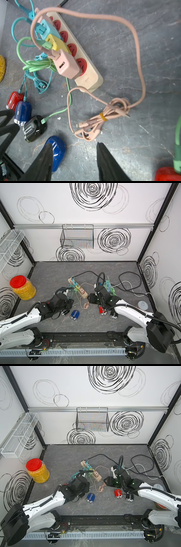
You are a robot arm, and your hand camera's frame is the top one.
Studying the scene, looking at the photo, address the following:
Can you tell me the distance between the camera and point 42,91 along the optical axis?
0.881ft

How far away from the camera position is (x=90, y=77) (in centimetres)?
19.6

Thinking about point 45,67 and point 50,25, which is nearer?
point 45,67

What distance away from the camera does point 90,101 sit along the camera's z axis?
0.733 feet

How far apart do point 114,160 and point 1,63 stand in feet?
1.789

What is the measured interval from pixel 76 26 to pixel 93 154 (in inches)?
11.20

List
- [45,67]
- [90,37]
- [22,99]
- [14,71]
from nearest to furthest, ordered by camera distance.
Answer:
[45,67], [90,37], [22,99], [14,71]

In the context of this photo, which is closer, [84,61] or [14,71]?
[84,61]

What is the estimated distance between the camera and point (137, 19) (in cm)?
20.1

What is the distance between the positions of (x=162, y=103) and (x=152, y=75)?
0.138 feet

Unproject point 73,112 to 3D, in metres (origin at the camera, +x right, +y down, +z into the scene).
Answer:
(-0.043, 0.049, 0.239)

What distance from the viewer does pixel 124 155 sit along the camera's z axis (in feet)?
0.615

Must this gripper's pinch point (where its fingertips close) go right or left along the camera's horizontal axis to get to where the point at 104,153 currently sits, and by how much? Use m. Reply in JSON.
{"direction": "right", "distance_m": 0.025}

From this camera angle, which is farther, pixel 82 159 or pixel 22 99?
pixel 22 99

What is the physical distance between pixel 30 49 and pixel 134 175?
0.428 meters

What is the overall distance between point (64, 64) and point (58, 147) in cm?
16.9

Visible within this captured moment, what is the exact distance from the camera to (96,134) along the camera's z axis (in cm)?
20.0

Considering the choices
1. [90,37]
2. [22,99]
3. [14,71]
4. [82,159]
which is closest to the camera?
[82,159]

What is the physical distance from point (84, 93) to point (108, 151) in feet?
0.516

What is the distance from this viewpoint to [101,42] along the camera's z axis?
8.89 inches

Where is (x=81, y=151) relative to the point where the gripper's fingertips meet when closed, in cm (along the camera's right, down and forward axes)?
(-0.5, 7.3, 12.6)

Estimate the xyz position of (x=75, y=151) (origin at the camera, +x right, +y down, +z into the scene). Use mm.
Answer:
(-34, 127, 226)

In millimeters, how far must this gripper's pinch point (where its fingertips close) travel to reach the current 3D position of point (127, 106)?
116

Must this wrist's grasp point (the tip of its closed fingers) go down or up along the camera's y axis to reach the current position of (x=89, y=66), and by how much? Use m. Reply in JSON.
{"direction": "up", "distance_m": 0.094}

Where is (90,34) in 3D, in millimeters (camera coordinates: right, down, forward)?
(-3, -122, 240)

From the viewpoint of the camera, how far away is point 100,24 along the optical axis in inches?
9.12

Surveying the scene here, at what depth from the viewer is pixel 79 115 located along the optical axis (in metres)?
0.231
